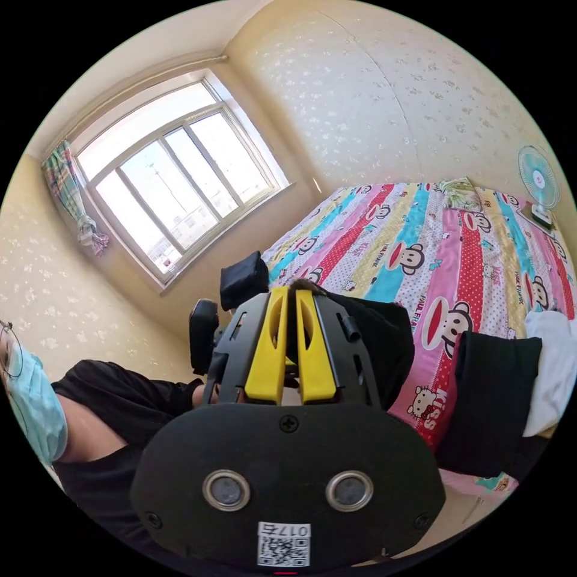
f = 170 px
The striped cartoon sheet @ x=433, y=240 — depth? Use a full sentence. Write 'NOT_FOUND' for anything that's not in the picture.
The range from the camera to the striped cartoon sheet @ x=433, y=240 is 0.54 metres.
How far apart are the spot at pixel x=311, y=199 and the spot at pixel x=238, y=226 in real space, point to point? Use a full sentence.
The Euclidean distance from the spot at pixel x=311, y=199 to the spot at pixel x=238, y=226 measures 0.89 metres.
